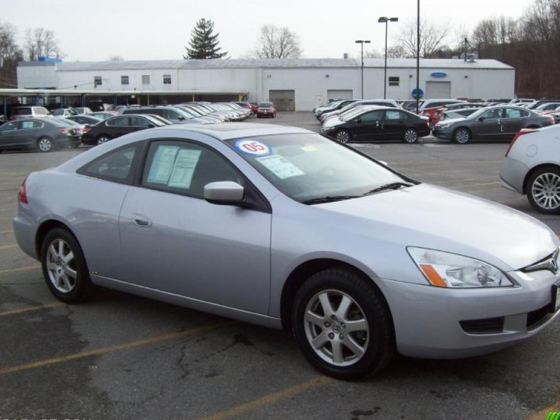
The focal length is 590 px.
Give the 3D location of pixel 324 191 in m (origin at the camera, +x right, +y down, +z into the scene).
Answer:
(0.31, -0.13, 4.02)

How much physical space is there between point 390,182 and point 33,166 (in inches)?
647

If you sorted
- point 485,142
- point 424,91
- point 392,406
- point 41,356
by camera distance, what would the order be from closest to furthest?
point 392,406, point 41,356, point 485,142, point 424,91

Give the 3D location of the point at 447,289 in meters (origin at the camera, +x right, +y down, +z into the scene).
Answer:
(0.90, 0.42, 3.17)

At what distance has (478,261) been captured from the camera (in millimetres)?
3249

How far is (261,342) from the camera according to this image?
13.6 feet

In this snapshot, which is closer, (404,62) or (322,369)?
(322,369)

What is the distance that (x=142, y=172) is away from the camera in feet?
15.0

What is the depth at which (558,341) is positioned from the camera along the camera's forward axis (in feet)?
13.0

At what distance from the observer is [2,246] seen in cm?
718

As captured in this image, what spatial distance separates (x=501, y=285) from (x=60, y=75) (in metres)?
84.5

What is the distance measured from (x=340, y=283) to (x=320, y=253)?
0.68ft

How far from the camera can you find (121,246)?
4476 mm

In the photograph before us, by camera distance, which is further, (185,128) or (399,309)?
(185,128)

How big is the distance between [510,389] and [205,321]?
2280mm

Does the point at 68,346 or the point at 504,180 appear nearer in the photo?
the point at 68,346

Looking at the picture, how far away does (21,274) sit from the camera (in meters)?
5.97

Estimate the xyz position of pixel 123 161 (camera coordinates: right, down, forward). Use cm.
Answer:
(-126, -39, 475)

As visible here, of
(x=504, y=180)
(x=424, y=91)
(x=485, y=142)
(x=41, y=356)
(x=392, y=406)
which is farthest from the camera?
(x=424, y=91)

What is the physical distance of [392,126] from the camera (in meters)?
25.3

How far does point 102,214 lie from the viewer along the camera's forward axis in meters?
4.61

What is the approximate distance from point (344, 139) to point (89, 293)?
20.9 m

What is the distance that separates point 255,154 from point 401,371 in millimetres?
1739
